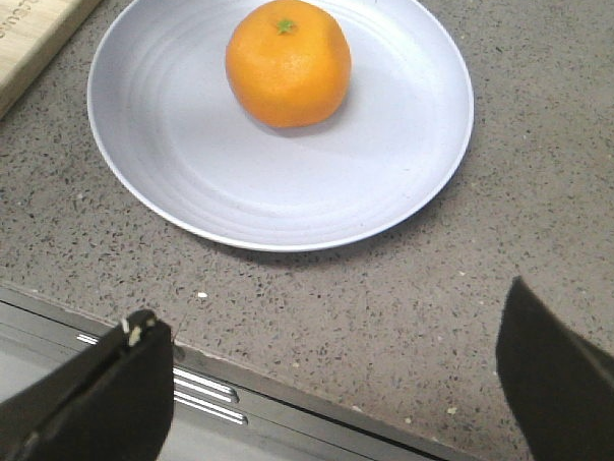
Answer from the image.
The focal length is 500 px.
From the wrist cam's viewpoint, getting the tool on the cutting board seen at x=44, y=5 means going up.
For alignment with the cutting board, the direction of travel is left.
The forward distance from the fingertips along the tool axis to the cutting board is 10.4 inches.
